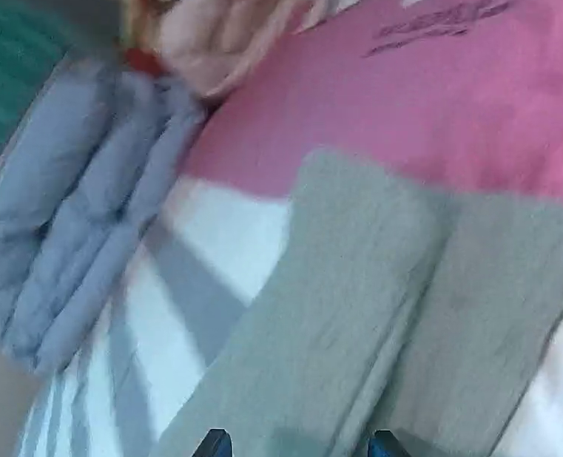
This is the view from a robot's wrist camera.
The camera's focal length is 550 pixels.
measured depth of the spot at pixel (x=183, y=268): 501mm
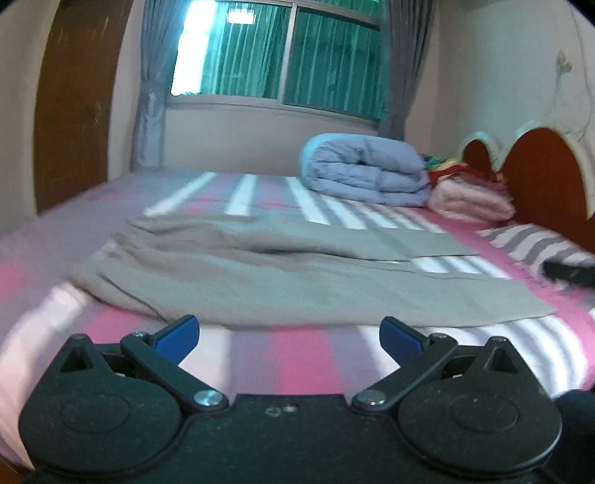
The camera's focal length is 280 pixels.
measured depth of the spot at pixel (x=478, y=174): 1059mm
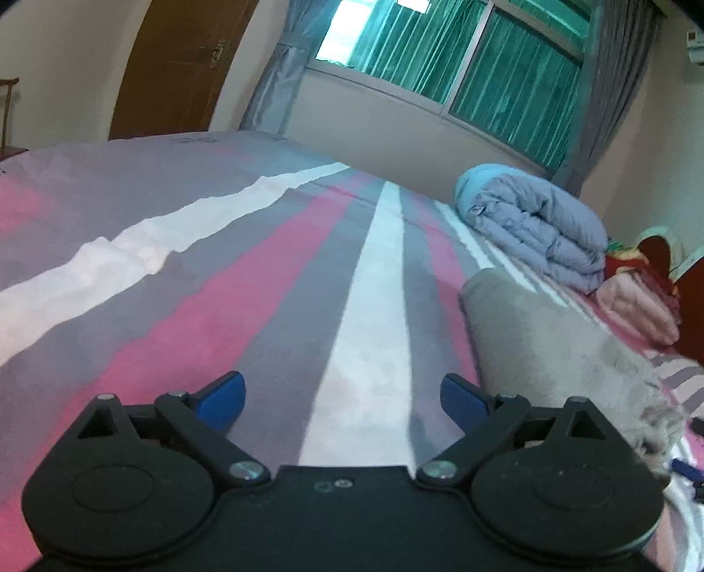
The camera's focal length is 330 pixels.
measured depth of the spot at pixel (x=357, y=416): 166mm
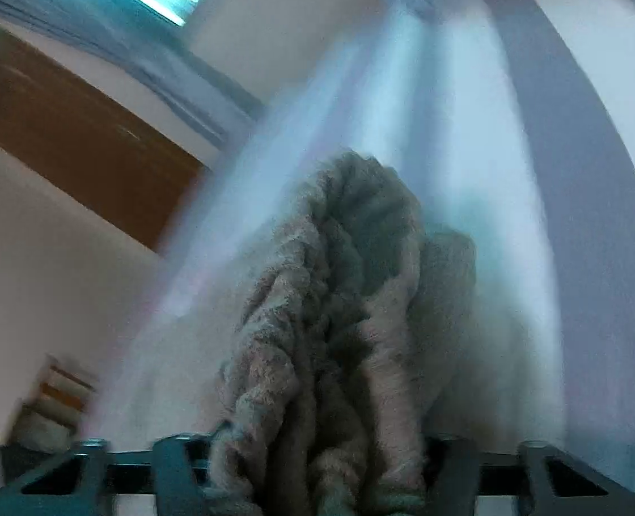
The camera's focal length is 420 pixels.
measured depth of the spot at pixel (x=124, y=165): 1933mm
